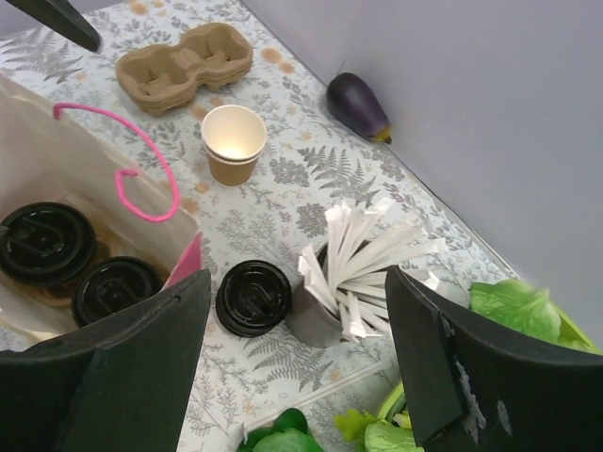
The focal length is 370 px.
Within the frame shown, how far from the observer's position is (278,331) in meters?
0.509

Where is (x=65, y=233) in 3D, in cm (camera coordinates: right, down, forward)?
(-24.2, 0.3, 37.6)

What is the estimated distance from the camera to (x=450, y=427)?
0.278 feet

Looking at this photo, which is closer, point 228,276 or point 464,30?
point 228,276

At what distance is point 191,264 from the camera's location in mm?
283

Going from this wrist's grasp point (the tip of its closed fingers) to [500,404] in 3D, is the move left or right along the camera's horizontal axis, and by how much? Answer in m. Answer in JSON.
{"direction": "right", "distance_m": 0.036}

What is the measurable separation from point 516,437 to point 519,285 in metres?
0.499

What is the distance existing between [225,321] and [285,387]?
0.119 metres

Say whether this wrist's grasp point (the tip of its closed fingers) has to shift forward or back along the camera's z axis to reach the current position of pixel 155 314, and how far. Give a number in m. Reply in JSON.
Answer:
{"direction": "back", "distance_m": 0.053}

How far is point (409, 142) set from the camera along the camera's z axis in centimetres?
66.5

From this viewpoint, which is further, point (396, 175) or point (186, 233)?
point (396, 175)

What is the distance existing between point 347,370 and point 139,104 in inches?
19.33

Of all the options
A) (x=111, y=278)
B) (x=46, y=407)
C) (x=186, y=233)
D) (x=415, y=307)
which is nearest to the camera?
(x=46, y=407)

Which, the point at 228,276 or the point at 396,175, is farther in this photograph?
the point at 396,175

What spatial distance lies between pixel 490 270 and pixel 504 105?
10.80 inches

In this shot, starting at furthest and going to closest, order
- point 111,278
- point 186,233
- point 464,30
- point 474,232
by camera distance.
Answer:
point 474,232 → point 464,30 → point 111,278 → point 186,233

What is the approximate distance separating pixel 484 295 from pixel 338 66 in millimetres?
480

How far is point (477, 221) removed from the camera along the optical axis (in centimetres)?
65.2

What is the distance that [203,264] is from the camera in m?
0.522

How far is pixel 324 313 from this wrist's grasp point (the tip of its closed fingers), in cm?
24.0

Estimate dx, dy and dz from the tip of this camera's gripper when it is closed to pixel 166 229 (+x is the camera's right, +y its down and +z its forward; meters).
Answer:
(-0.121, -0.020, 0.185)

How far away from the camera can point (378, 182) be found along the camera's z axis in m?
0.651

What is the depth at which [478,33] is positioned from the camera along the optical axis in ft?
1.590

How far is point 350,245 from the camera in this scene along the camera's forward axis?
1.332 ft

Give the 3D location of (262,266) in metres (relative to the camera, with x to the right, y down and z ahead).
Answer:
(-0.051, 0.046, 0.478)

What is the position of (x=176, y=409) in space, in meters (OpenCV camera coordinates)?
(-0.037, 0.053, 0.109)

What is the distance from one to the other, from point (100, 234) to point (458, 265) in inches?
21.29
